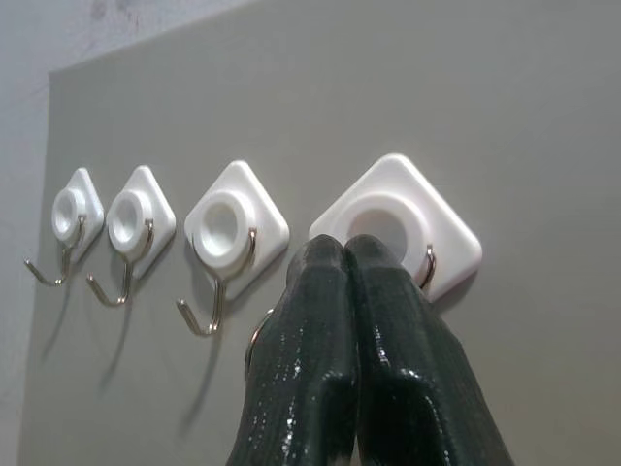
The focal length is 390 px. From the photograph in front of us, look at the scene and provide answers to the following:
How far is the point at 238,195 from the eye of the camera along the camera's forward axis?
0.473 ft

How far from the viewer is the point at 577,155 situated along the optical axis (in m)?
0.093

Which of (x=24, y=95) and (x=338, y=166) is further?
(x=24, y=95)

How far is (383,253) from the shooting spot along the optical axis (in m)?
0.089

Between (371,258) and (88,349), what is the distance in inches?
6.93

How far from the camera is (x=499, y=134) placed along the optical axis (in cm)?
10.3

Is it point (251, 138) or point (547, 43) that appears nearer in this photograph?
point (547, 43)

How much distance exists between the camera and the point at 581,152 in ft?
0.305

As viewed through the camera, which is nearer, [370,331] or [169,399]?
[370,331]

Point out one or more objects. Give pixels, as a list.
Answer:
- ring [254, 336]

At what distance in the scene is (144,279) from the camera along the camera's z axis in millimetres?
176

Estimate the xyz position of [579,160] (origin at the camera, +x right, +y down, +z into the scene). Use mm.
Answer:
(64, -16, 93)

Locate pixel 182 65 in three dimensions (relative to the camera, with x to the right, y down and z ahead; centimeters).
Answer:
(-5.7, -7.2, 17.6)

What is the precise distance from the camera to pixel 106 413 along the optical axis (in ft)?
0.603

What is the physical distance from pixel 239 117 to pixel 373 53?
0.185 ft

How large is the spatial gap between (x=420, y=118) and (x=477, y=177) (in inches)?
0.93

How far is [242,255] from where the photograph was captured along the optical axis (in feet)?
0.463
